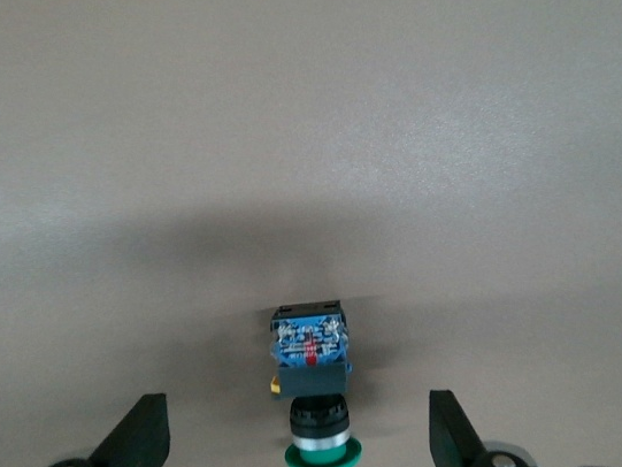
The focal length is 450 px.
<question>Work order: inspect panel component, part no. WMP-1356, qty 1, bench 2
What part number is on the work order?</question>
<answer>WMP-1356</answer>
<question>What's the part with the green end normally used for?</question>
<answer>Switching an electrical circuit</answer>
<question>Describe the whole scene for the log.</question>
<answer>A push-button switch with a green end, a silver ring, a black collar and a blue see-through body sits near the bottom centre of the view. Two black gripper fingers show at the lower left and right. The rest is a plain, slightly shiny grey surface with soft shadows.</answer>
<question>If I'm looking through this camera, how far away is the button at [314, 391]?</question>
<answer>20.3 centimetres</answer>
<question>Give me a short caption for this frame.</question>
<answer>Push-button switch between gripper fingers</answer>
